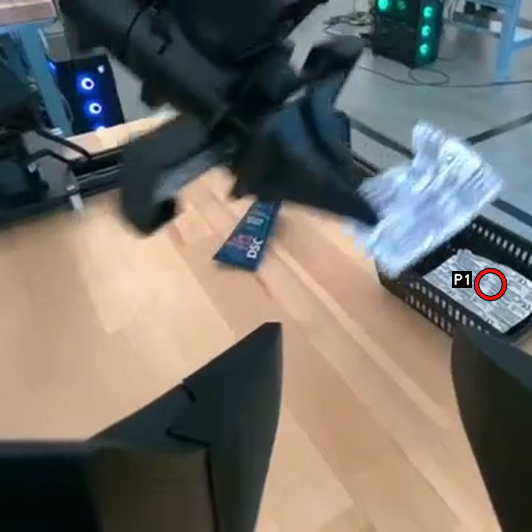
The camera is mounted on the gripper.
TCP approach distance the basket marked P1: 294 mm
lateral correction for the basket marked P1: right by 132 mm
